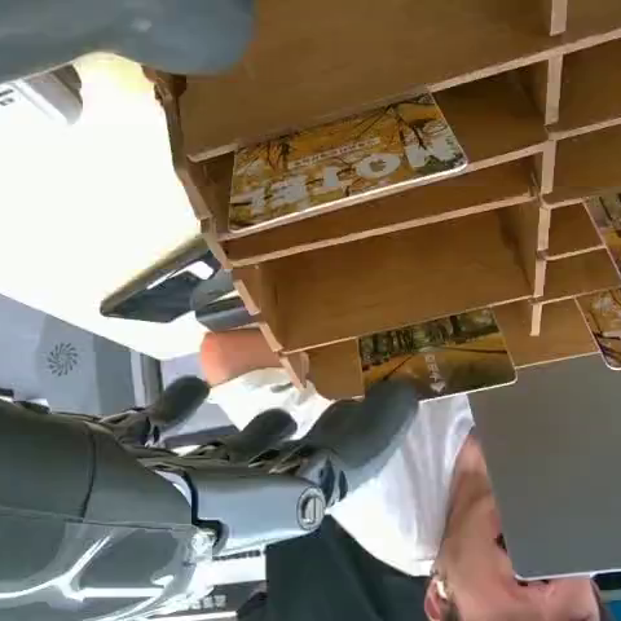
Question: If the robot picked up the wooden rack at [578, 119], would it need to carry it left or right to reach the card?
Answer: left

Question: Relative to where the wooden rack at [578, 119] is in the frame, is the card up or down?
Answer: down

